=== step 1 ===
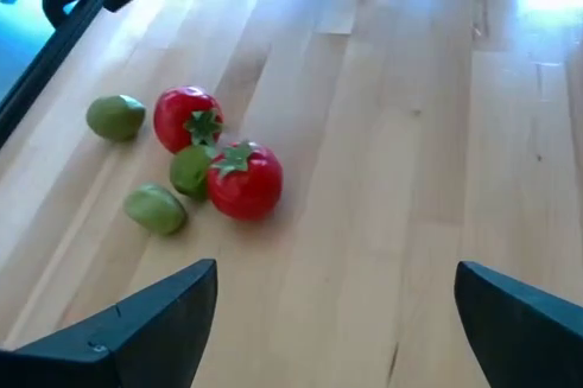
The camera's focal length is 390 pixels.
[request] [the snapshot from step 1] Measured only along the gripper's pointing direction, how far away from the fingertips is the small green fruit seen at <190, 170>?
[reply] Approximately 0.249 m.
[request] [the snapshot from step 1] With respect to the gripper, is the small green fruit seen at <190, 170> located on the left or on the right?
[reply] Pretty sure it's left.
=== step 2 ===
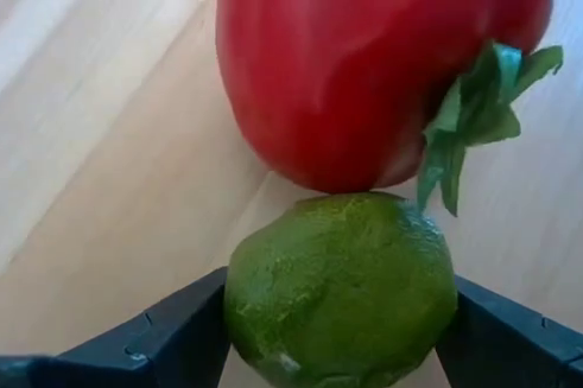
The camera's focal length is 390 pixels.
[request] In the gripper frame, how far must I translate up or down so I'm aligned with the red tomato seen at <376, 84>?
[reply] That's 0.054 m up, gripper frame.
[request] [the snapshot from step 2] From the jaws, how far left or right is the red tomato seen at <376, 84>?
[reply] My estimate is 0.004 m to the right.
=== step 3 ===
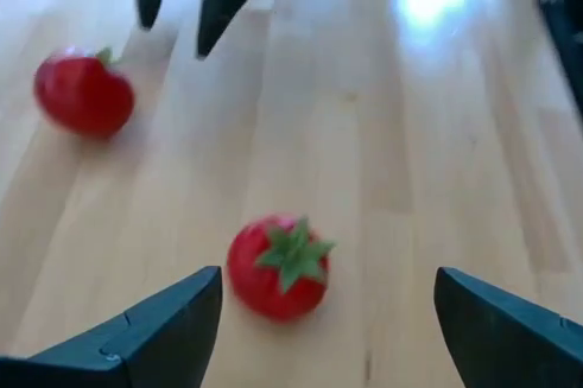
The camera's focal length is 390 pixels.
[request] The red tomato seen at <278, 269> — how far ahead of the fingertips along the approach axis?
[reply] That'd be 0.116 m.
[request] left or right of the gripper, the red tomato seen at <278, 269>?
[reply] I'm going with left.
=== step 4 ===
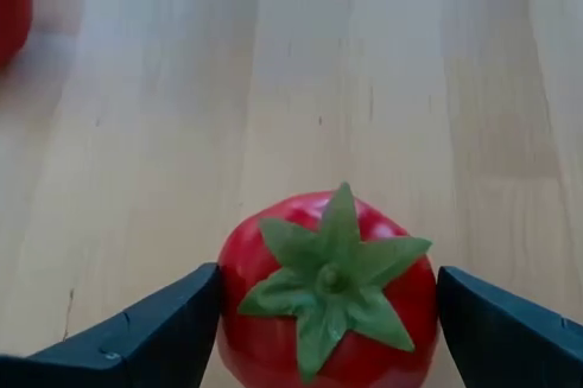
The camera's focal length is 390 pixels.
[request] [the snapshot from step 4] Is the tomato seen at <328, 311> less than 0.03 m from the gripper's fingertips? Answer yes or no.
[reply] yes
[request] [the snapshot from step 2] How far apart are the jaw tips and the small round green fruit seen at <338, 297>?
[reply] About 0.036 m from the small round green fruit seen at <338, 297>.
